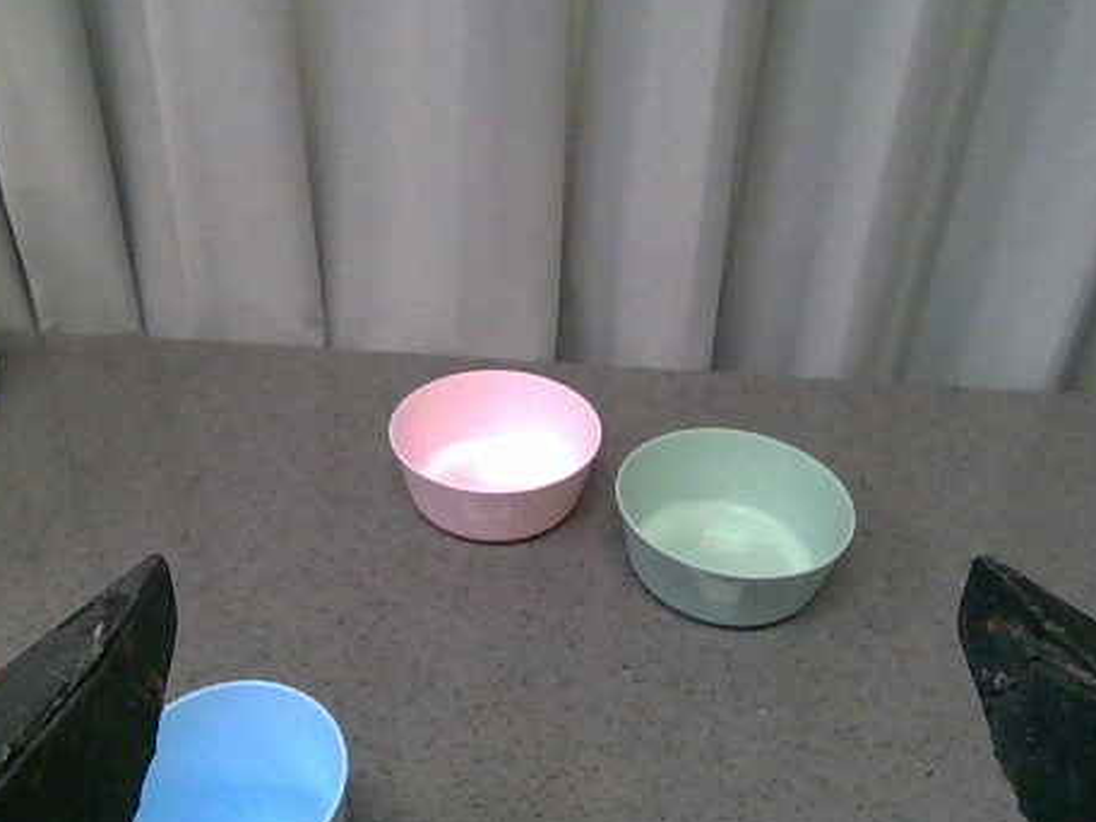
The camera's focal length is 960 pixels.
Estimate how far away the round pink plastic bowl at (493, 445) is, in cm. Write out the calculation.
True size ≈ 11.1 cm
Opposite edges: (397, 456), (592, 456)
Apparent size = 592 - 397 = 195 px
Depth = focal length × true size / apparent size = 960 × 11.1 / 195 = 54.6 cm
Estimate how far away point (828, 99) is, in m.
0.61
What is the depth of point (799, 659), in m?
0.45
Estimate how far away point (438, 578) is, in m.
0.50
